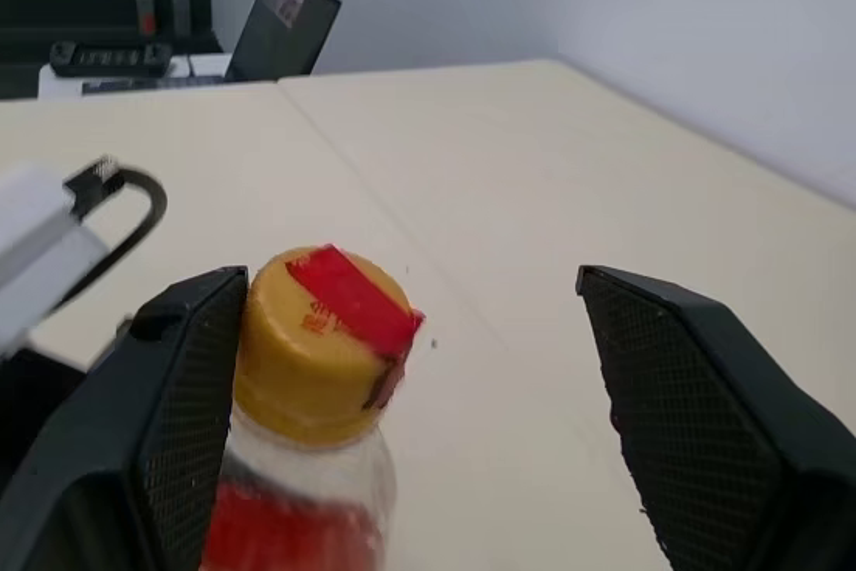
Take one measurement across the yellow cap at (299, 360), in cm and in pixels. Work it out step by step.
Physical size ~ 3.0 cm
Endpoints: (250, 292), (355, 436)
Size in the image = sqrt((355 - 250)**2 + (436 - 292)**2) = 178 px
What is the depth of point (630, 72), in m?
0.713
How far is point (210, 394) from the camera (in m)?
0.081
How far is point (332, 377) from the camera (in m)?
0.092
